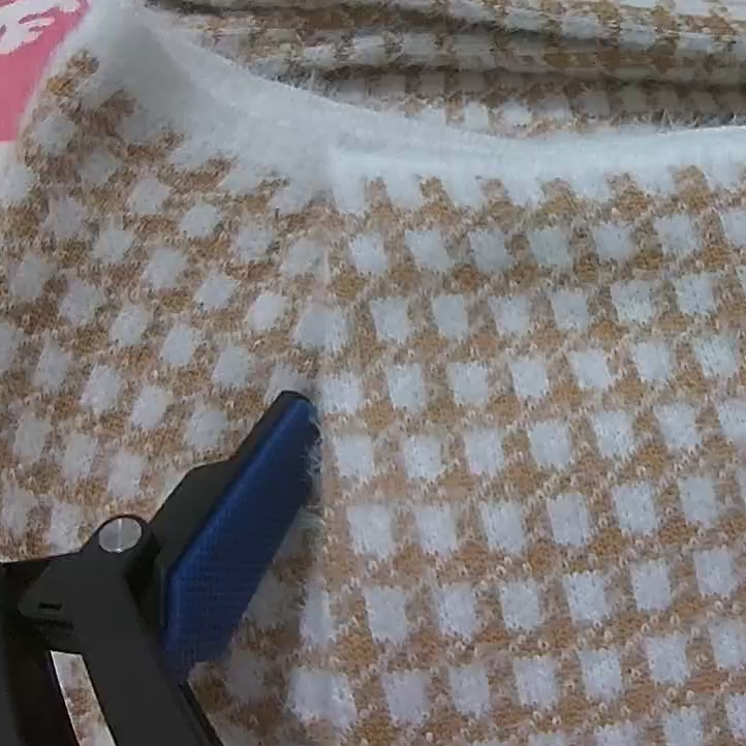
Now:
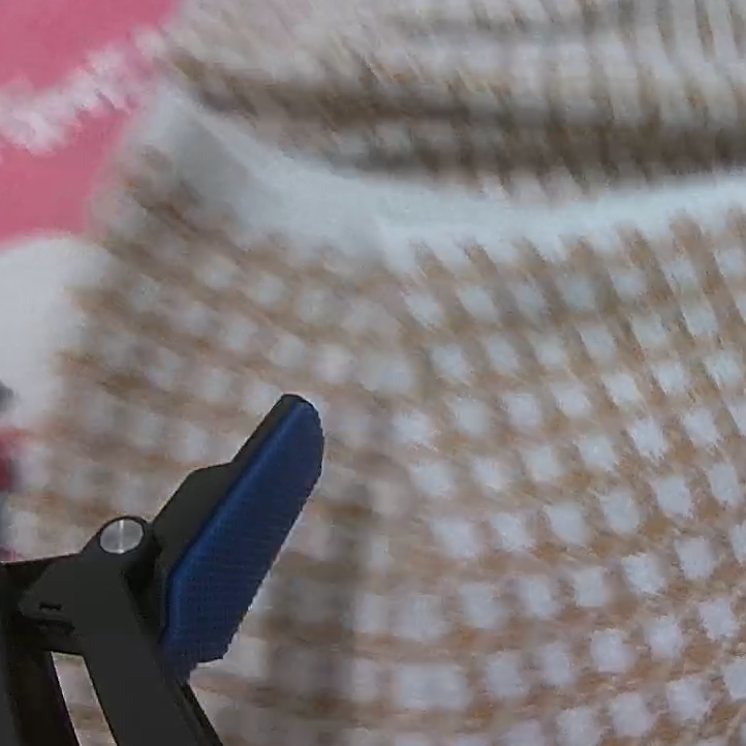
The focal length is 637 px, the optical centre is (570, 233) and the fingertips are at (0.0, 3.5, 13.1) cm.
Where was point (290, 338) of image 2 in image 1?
[220, 277]
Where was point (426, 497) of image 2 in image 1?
[343, 478]
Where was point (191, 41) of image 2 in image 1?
out of view
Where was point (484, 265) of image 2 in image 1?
[443, 206]
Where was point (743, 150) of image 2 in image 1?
out of view
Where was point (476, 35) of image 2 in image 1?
out of view
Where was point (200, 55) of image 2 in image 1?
out of view
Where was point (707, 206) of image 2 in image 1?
[719, 156]
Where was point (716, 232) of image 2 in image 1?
[726, 188]
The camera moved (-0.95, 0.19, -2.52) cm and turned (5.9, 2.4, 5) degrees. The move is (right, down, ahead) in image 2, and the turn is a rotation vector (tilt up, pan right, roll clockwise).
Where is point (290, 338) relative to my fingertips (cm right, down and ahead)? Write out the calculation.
In image 1: (220, 277)
Lens distortion: too large to triangulate
Depth by eye: about 13.2 cm
Right of the camera: about -6.3 cm
Down from the camera: about 2.4 cm
Offset = (right, down, depth) - fingertips = (-6.3, 2.4, 13.2) - (0.0, 3.5, 13.1) = (-6.3, -1.1, 0.1) cm
If I closed now, would that point be between the fingertips? no
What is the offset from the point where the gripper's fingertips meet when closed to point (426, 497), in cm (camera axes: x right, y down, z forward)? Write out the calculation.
In image 1: (343, 478)
Lens distortion: large, but it mostly cancels out here
Corrected for the turn = (343, 478) rotated by (-5.9, -2.4, -5) degrees = (327, 583)
Disparity in x = 327 - 426 = -99 px
Pixels from centre = 327 - 570 = -243 px
Depth = (focal length * move right - pixels from centre * move ahead) / disparity = (637 * (-0.95) - (-243) * (-2.52)) / (-99) = (-605.15 - 612.36) / (-99) = -1217.51 / (-99) = 12.3 cm
Right of the camera: about -3.0 cm
Down from the camera: about 5.5 cm
Offset = (right, down, depth) - fingertips = (-3.0, 5.5, 12.3) - (0.0, 3.5, 13.1) = (-3.0, 2.0, -0.8) cm
If I closed now, would that point be between the fingertips? no
